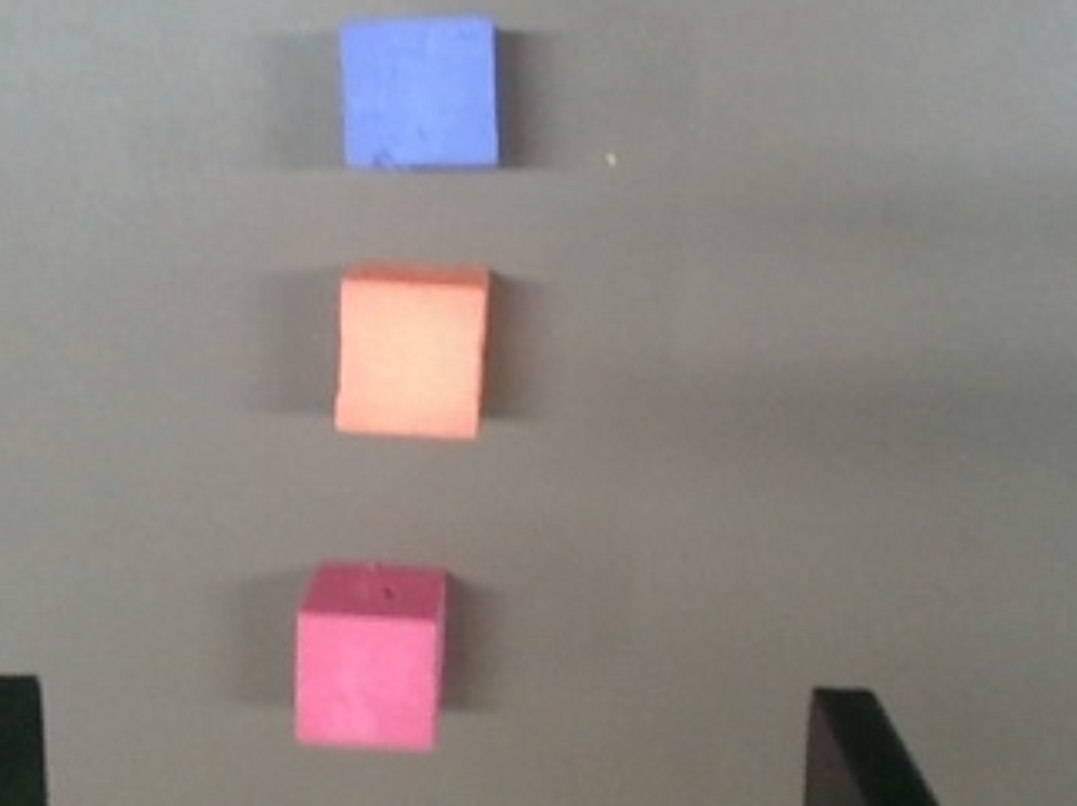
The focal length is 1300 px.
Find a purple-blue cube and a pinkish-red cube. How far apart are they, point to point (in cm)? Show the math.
Purple-blue cube: pixel (423, 95), depth ≈ 52.1 cm
Pinkish-red cube: pixel (369, 663), depth ≈ 55.2 cm
Offset in the image plane ≈ 23.9 cm
Depth offset = 55.2 − 52.1 = 3.1 cm
Total distance = √(offset in the image plane² + depth offset²) = √(23.9² + 3.1²) = 24.1 cm
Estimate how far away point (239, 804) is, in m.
0.624
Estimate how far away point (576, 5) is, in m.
0.573
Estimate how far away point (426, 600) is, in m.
0.573
